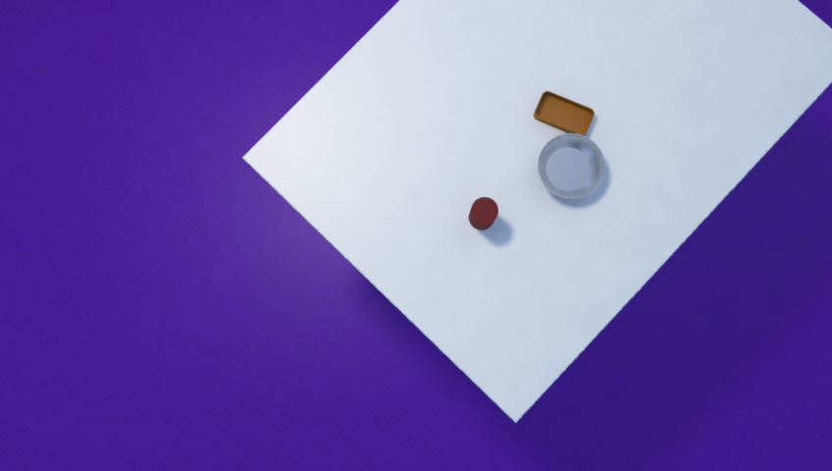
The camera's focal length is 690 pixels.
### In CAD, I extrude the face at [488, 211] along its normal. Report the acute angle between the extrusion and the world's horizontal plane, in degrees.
Around 90°

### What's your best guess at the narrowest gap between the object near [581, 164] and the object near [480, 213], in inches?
Around 3.4 inches

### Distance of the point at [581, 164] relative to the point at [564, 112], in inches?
Around 3.6 inches

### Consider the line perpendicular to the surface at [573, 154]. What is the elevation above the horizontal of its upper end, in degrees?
Around 90°

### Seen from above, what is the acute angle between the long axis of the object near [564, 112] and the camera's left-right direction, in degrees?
Around 24°

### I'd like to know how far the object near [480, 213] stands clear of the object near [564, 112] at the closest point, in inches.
Around 6.5 inches

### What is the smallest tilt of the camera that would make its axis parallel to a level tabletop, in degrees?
Around 83°

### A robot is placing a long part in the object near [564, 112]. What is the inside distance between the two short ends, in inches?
Around 3.4 inches

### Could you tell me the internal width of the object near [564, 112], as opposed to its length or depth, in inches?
Around 1.7 inches

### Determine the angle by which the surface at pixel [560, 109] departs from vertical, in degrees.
Around 90°

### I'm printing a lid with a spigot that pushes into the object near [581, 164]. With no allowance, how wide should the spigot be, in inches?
Around 4.1 inches

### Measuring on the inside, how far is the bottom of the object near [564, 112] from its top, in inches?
Around 0.6 inches

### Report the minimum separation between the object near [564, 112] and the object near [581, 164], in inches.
Around 0.3 inches

